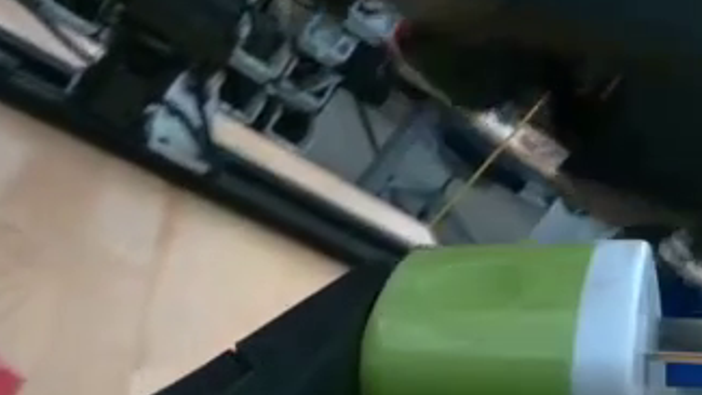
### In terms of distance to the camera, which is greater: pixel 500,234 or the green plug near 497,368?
Pixel 500,234.

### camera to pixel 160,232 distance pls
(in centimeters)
~52.5 centimeters.

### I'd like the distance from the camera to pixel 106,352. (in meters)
~0.404 meters.

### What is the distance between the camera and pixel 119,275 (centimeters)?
~46.2 centimeters.

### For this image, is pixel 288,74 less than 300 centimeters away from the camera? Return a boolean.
True

